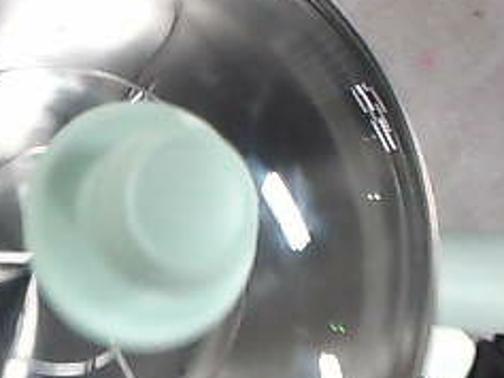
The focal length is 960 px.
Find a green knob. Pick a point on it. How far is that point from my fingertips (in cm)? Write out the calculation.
Where the fingertips would meet: pixel (178, 370), depth ≈ 12.3 cm
Green knob: pixel (139, 221), depth ≈ 16.8 cm
Ahead = object depth - fingertip depth = 16.8 - 12.3 = 4.5 cm
Right of the fingertips ≈ -0.6 cm
Down from the fingertips ≈ -1.5 cm
Straight-line distance = √(ahead² + right² + down²) = √(4.5² + (-0.6)² + (-1.5)²) = 4.8 cm
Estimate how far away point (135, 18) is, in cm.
22.7
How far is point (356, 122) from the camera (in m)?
0.236
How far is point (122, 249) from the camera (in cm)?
17.0
